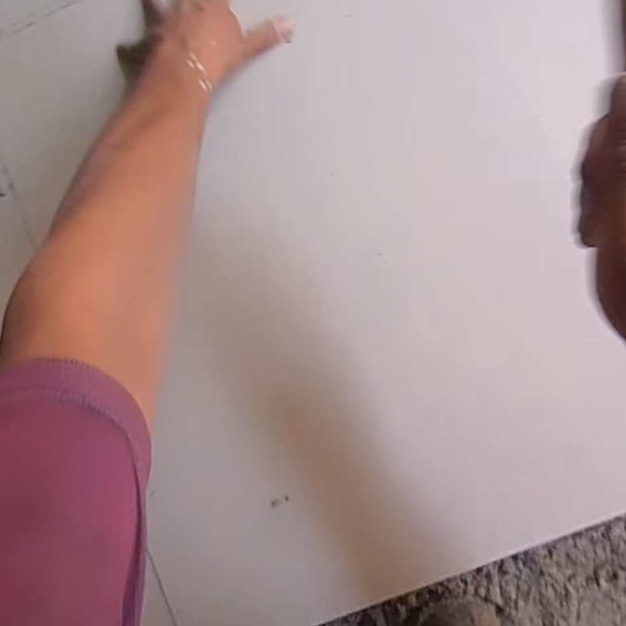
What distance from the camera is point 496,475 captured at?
1.747ft

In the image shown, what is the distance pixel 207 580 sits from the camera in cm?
51.3

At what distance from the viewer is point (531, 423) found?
522mm

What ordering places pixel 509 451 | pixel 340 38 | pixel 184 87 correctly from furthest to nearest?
pixel 509 451, pixel 340 38, pixel 184 87

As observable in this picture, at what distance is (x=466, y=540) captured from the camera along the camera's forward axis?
53.6 centimetres

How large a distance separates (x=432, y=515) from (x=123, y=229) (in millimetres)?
410

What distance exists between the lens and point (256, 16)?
450 mm

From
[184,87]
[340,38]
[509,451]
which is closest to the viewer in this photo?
[184,87]

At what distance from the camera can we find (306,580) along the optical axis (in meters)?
0.538

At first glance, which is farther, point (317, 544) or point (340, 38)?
point (317, 544)

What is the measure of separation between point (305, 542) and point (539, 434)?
0.227m

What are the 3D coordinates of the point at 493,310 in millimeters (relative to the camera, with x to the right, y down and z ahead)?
(161, -9, 521)

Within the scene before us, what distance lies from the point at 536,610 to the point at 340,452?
0.202m

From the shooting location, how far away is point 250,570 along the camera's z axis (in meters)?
0.527

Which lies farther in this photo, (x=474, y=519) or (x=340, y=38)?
(x=474, y=519)

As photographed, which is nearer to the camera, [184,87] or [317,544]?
[184,87]

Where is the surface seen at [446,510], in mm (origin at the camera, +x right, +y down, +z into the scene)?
(115, 166, 542)

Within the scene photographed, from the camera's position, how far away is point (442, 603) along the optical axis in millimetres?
534

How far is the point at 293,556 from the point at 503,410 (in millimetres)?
226

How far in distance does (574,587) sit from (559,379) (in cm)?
17.3

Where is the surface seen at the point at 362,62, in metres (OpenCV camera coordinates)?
(0.044, -0.231, 0.475)

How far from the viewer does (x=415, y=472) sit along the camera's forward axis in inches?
21.54

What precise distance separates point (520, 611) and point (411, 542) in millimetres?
100
